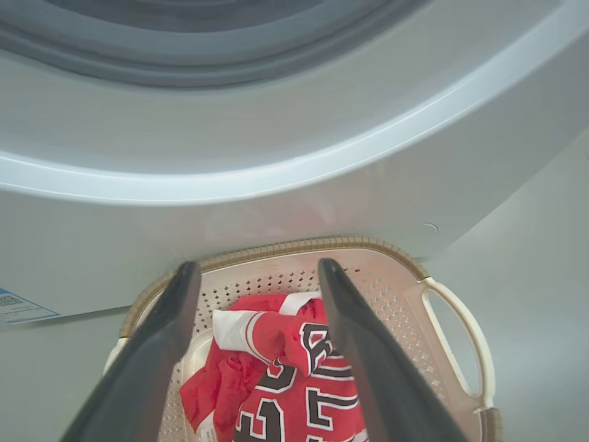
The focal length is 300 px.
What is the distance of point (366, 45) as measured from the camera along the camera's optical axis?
0.14m

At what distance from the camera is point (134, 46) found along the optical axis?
11.7 centimetres

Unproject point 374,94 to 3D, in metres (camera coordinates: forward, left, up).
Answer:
(0.165, -0.041, 0.066)

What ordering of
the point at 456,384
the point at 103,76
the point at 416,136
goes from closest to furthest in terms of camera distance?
the point at 103,76
the point at 416,136
the point at 456,384

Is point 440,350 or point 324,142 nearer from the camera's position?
point 324,142

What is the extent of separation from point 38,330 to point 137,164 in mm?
321

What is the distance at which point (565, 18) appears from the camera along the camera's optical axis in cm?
14.5

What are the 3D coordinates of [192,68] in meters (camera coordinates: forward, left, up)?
(0.130, 0.045, 0.068)

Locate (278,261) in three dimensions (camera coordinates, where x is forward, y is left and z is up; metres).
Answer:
(0.276, 0.015, -0.037)

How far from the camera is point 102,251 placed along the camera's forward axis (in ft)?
0.71

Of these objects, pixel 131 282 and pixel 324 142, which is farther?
pixel 131 282

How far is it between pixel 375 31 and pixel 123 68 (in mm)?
109

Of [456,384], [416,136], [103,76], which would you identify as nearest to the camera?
[103,76]

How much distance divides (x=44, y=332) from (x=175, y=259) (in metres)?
0.24

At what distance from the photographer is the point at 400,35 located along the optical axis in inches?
5.50

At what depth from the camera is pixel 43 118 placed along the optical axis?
134 millimetres

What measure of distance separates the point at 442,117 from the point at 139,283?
28.0 centimetres

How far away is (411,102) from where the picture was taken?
0.567 feet

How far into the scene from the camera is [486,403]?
227 mm

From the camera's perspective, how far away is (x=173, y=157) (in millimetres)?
169

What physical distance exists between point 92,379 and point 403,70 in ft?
1.40

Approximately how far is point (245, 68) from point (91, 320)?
14.51 inches

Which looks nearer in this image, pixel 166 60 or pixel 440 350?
pixel 166 60
